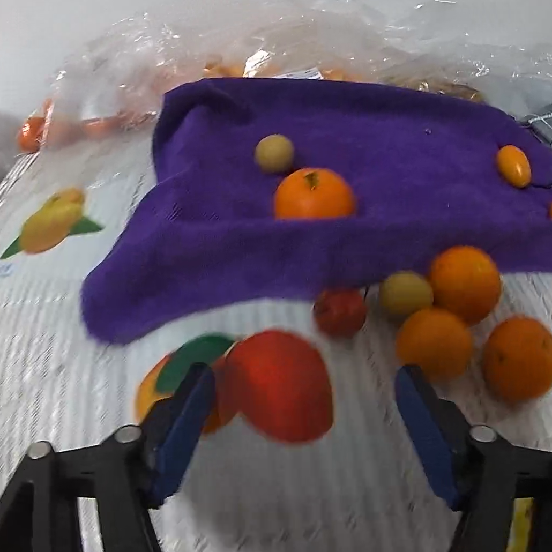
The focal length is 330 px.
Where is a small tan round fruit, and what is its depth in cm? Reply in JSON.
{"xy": [276, 152], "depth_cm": 19.7}
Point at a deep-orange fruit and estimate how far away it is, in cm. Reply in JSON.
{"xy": [311, 193], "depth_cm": 14.8}
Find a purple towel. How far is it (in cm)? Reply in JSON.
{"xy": [201, 244], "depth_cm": 12.9}
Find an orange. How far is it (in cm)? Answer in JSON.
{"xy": [463, 275], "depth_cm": 13.8}
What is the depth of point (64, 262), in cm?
15.8
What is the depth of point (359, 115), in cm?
28.4
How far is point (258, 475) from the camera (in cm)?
10.6
